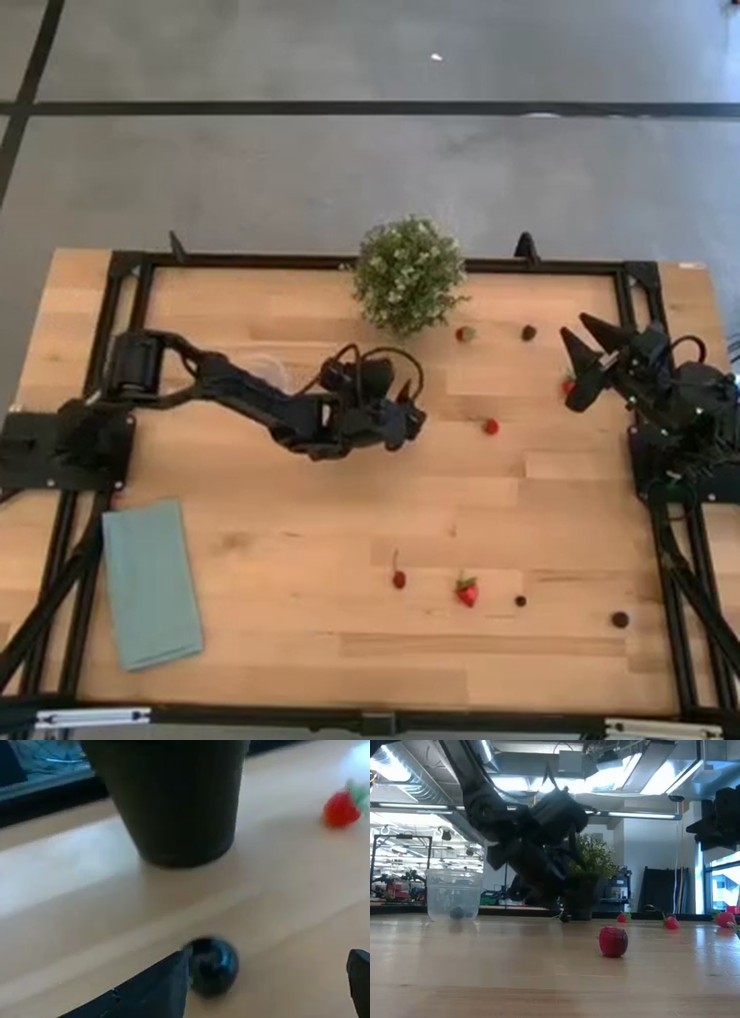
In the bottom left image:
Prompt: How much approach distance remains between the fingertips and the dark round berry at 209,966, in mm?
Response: The dark round berry at 209,966: 15 millimetres.

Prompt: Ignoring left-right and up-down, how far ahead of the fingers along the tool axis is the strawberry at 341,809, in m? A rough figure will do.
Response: The strawberry at 341,809 is 0.13 metres ahead.

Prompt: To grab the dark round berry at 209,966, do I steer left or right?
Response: Looks like left.

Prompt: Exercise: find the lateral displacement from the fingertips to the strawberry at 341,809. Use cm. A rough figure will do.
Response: 7 centimetres to the right.

